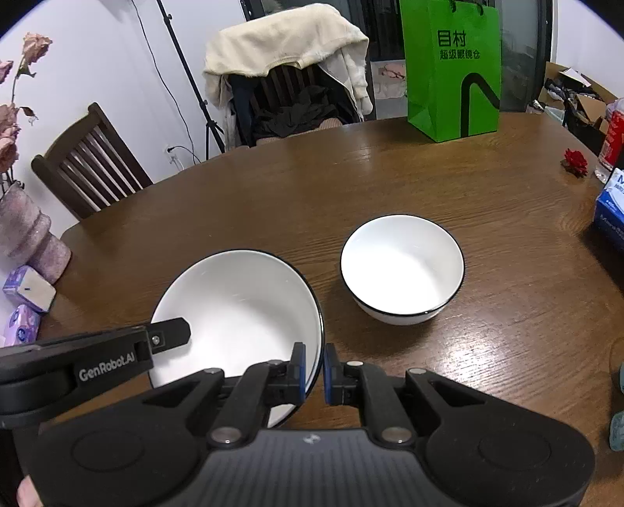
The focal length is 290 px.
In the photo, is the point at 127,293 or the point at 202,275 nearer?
the point at 202,275

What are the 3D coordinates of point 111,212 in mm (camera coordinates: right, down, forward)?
(-491, -168, 569)

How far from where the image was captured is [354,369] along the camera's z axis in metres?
0.098

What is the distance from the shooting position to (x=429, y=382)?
0.079 meters

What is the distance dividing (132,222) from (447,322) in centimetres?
58.9

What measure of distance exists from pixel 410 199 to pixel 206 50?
110.7cm

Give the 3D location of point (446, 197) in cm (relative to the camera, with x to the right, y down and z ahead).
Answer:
(19.3, -12.2, 37.6)

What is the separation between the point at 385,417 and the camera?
62 millimetres

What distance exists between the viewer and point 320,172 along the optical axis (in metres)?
0.459

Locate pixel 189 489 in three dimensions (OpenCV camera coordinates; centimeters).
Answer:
(-2.1, 3.5, 3.6)

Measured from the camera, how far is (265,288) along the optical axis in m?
0.176

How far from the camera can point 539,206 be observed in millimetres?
336

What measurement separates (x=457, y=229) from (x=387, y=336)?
17.7cm

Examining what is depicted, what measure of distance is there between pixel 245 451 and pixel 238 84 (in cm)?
127.9

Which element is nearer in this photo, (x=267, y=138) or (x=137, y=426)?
(x=137, y=426)

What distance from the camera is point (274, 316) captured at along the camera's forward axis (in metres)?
0.181

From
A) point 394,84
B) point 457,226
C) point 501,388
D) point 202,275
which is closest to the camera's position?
point 202,275

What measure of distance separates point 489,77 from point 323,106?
0.848 metres

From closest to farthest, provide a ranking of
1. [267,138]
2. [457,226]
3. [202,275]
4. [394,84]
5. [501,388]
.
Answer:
1. [202,275]
2. [501,388]
3. [457,226]
4. [267,138]
5. [394,84]

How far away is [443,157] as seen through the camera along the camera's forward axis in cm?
43.1

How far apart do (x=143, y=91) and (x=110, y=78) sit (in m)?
0.297

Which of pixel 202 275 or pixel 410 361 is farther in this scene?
pixel 410 361

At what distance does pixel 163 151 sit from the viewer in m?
1.311
